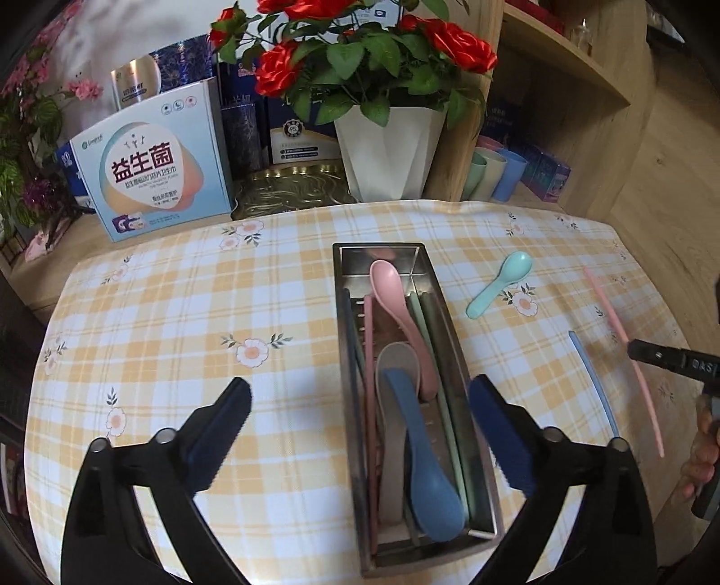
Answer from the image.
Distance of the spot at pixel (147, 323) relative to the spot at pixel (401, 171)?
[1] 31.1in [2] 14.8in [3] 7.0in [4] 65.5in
[2]
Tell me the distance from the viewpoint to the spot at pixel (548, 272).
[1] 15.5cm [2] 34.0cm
[2]
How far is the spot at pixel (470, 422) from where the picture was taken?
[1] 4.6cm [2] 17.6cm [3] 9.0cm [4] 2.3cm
[2]
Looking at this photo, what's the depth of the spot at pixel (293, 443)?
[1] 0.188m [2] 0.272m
[1]
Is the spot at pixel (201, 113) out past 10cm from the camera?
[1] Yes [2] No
[1]
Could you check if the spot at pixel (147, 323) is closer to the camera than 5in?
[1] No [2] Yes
[1]
